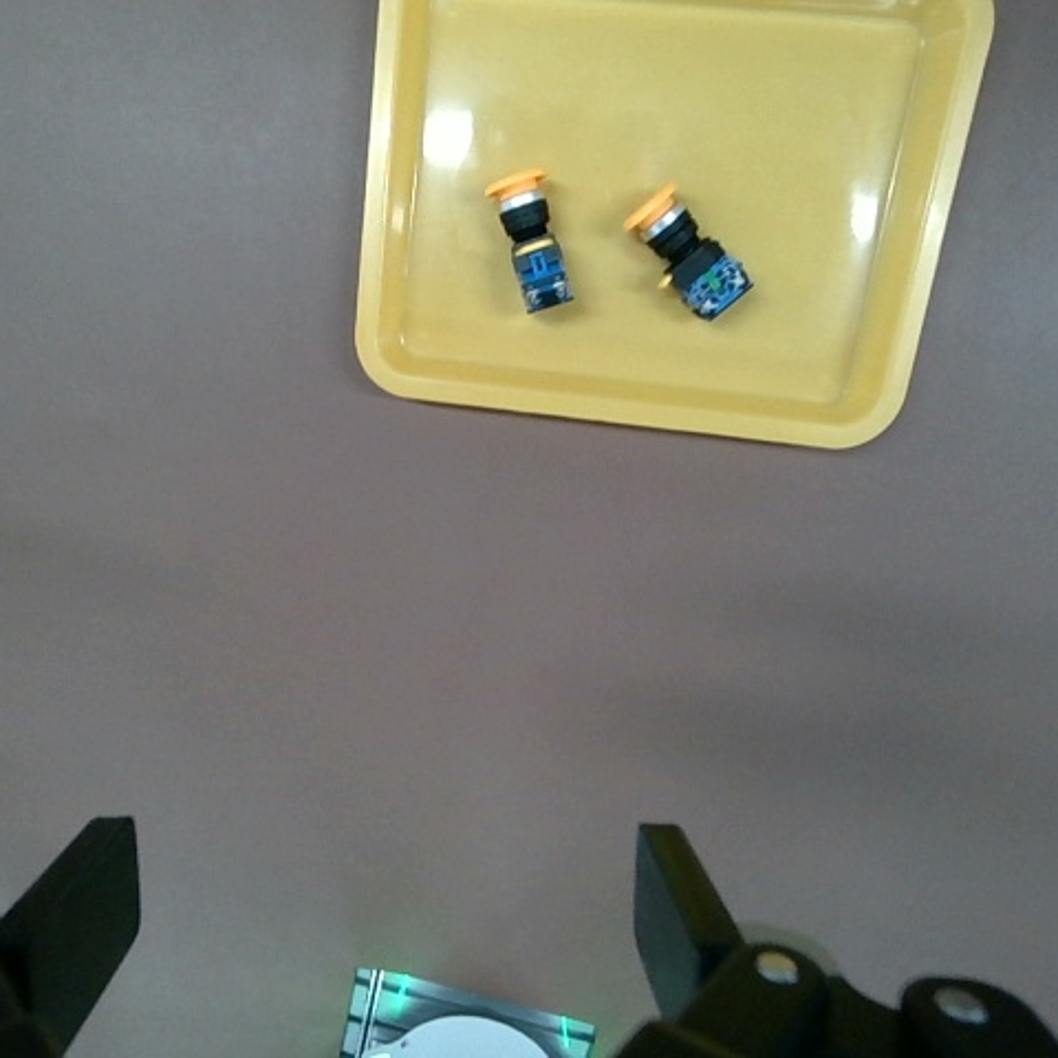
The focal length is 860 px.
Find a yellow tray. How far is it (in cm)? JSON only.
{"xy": [805, 122], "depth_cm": 49.8}
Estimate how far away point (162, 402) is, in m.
0.590
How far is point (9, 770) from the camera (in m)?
0.682
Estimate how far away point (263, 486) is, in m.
0.595
